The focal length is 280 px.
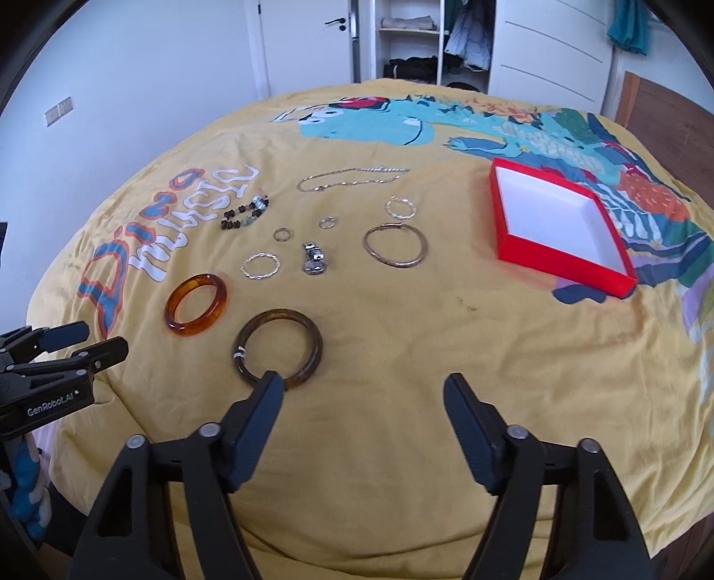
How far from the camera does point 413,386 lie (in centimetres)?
20.2

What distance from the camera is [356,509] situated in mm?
149

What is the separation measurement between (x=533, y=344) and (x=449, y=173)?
0.992 ft

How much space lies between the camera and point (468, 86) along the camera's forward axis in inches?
55.18

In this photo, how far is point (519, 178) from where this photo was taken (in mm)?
364

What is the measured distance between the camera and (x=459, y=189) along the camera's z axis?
36.5cm

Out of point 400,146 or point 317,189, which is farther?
point 400,146

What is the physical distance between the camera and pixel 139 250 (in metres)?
0.302

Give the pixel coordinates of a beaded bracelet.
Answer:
(244, 215)

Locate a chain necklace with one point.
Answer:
[352,176]

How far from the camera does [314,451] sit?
174 mm

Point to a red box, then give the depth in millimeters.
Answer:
[555, 225], 319 millimeters

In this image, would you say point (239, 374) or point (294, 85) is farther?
point (294, 85)

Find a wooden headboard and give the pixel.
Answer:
[669, 116]

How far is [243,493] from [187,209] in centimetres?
41.0

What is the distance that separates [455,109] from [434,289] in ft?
2.497

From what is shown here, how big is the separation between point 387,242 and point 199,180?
0.401 meters

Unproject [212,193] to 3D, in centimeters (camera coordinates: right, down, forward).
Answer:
(-25.5, -18.7, 38.7)

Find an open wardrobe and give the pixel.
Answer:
(411, 39)

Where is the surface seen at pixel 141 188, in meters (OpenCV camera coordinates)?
(-0.549, -0.286, 0.470)

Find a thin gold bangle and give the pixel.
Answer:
(396, 245)

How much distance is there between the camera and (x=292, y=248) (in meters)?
0.301
